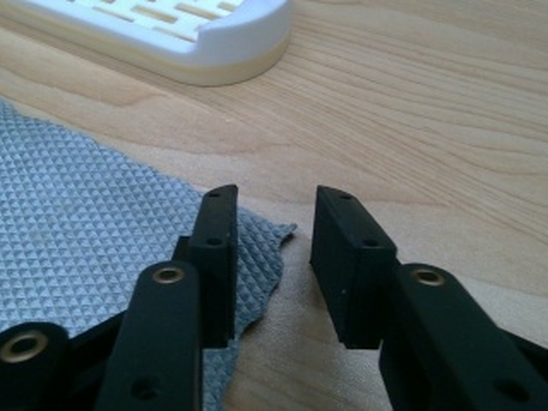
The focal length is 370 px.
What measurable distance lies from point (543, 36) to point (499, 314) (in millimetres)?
136

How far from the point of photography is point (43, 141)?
0.126m

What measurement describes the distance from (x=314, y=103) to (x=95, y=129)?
84 mm

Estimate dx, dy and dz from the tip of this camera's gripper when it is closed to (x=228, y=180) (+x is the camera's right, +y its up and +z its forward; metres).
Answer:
(-0.016, 0.015, 0.013)

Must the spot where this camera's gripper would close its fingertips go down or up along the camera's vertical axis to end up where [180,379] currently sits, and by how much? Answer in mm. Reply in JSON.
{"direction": "down", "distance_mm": 17}

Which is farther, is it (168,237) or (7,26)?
(7,26)

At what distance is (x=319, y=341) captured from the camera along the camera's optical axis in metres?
0.101

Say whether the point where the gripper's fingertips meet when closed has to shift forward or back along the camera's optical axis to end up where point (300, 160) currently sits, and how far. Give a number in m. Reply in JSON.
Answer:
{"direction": "forward", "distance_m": 0.019}

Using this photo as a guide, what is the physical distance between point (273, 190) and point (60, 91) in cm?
9.6

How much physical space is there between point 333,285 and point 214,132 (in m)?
0.077

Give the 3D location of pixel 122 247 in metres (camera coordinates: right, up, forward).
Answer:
(-0.046, -0.013, 0.108)

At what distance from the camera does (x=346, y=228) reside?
0.256 feet

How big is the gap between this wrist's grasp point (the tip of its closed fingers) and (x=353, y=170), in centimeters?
3.7

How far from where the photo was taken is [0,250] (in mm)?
106

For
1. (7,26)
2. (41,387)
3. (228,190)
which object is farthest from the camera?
(7,26)

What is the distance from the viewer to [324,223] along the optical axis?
88 mm

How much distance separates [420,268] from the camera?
73mm

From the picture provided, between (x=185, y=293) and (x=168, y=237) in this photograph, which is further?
(x=168, y=237)

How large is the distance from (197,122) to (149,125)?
0.059 ft

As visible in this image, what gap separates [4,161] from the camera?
0.122 m

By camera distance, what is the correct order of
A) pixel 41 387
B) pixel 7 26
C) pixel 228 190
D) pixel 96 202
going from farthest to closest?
pixel 7 26
pixel 96 202
pixel 228 190
pixel 41 387

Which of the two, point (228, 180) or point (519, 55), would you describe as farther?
point (519, 55)

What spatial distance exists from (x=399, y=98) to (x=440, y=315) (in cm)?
10.8

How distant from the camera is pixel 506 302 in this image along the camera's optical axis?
0.110 m

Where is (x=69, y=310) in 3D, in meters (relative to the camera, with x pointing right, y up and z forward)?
(-0.056, -0.029, 0.098)

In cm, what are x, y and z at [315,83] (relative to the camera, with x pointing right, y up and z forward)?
(1.7, 4.9, 15.1)

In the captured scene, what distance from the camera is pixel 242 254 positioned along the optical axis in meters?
0.109
